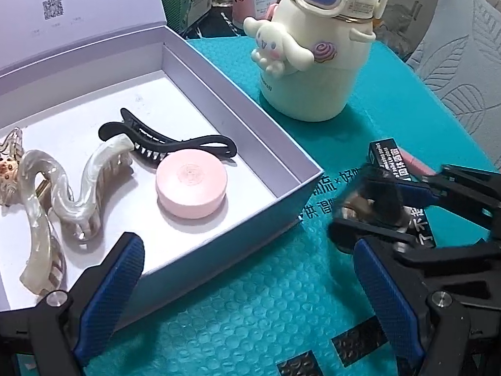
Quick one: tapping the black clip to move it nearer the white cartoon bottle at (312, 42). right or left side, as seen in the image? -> Left.
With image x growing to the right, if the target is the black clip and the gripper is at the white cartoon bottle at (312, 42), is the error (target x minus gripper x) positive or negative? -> Negative.
